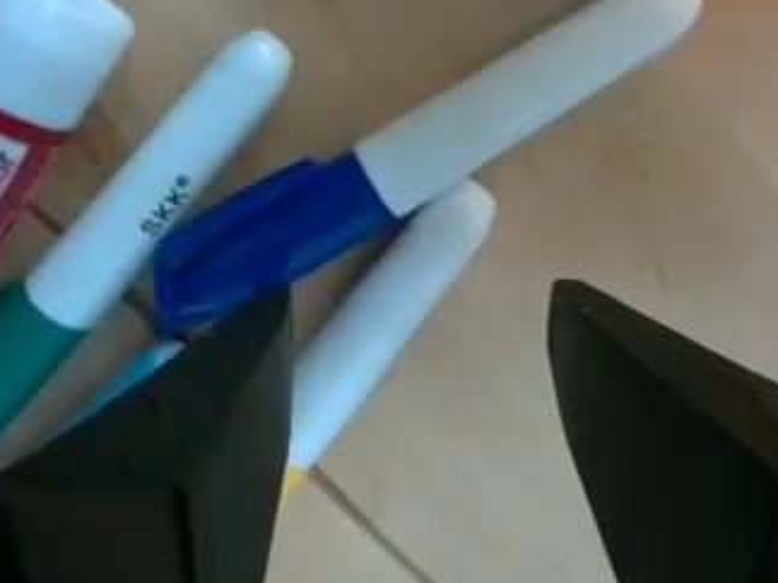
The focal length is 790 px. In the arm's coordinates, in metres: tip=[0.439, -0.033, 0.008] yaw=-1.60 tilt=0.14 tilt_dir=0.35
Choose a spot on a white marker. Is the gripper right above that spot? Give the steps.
White marker: at (379, 328)
Going straight down, the gripper lands at: (436, 298)
Error right in the image ≈ -0.008 m
Error up in the image ≈ -0.005 m
Image right, in the arm's axes = (cos(yaw), sin(yaw)) = (cos(-1.60), sin(-1.60)) = (-0.029, -1.000)
Image up, in the arm's axes = (-sin(yaw), cos(yaw)) = (1.000, -0.029)
Move = error right × image right + error up × image up = -0.008 × (-0.029, -1.000) + (-0.005) × (1.000, -0.029) = (-0.005, 0.008) m
Target = tip + move = (0.439, -0.033) + (-0.005, 0.008) = (0.434, -0.025) m
Distance to move = √((-0.005)² + 0.008²) = 0.009 m
Lined up (within 0.02 m)? 0.009 < 0.02, so yes
